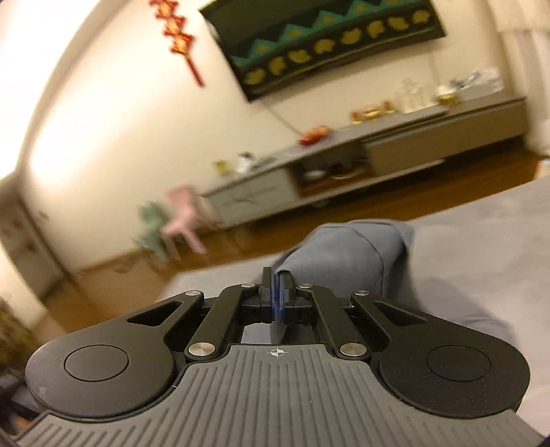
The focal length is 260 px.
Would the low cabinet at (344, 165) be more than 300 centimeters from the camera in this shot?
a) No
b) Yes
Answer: a)
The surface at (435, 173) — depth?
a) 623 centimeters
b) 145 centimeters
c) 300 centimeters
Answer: b)
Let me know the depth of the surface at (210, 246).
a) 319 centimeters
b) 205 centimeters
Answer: b)
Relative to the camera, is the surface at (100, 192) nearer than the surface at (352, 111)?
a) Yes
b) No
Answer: b)
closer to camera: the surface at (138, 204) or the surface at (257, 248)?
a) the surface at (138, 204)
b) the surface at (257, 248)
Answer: b)
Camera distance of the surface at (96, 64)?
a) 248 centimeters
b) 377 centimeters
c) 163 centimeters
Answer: c)
